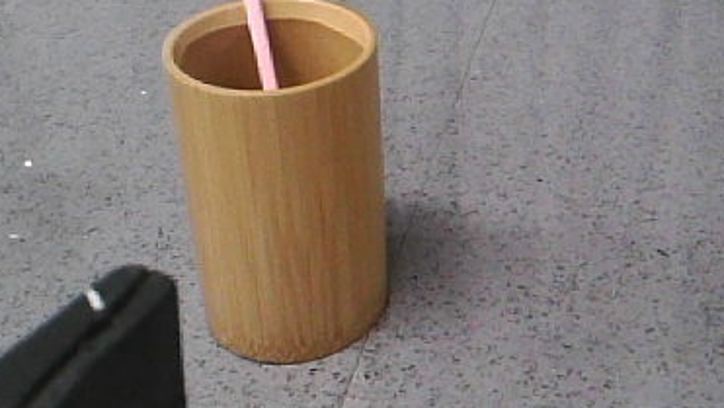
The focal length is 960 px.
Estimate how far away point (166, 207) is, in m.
0.49
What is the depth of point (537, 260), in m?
0.45
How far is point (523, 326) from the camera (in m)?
0.41
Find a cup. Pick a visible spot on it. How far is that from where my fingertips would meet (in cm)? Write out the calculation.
Where the fingertips would meet: at (472, 329), depth ≈ 11.7 cm
Cup: at (283, 164), depth ≈ 35.0 cm
Ahead = object depth - fingertip depth = 35.0 - 11.7 = 23.3 cm
Right of the fingertips ≈ -6.3 cm
Down from the fingertips ≈ 0.4 cm
Straight-line distance = √(ahead² + right² + down²) = √(23.3² + (-6.3)² + 0.4²) = 24.1 cm
